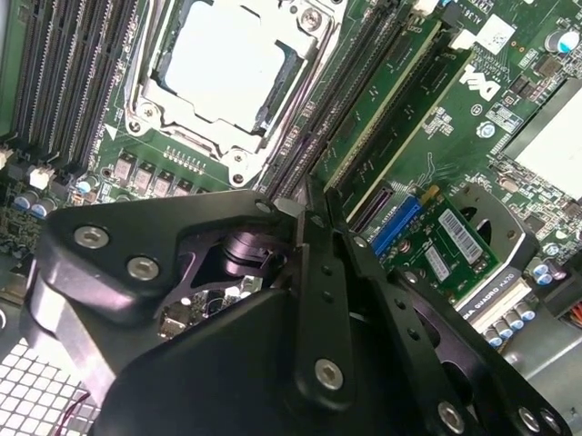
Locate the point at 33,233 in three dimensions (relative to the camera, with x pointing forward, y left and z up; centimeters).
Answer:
(21.0, 15.1, -1.1)

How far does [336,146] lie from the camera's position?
0.17 metres

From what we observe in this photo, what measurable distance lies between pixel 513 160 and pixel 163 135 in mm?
175

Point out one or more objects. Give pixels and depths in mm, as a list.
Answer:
- processor socket (223, 68): 155 mm

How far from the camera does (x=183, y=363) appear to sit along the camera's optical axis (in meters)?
0.06

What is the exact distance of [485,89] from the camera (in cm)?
16.3

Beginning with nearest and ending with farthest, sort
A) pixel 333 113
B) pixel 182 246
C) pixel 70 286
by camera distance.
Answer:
pixel 70 286, pixel 182 246, pixel 333 113

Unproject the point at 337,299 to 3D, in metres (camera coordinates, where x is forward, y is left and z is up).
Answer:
(0.086, -0.011, -0.020)

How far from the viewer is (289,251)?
4.67 inches

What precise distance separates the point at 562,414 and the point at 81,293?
0.817 ft

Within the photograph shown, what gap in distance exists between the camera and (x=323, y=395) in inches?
2.34

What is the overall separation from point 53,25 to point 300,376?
17.5 cm

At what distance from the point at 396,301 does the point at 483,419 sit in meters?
0.03

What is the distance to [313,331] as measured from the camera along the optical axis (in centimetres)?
7.2

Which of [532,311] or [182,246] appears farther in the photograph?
[532,311]

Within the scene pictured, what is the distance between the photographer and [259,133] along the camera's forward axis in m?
0.17

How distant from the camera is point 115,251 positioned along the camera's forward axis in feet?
0.23

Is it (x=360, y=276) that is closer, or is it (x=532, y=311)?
(x=360, y=276)
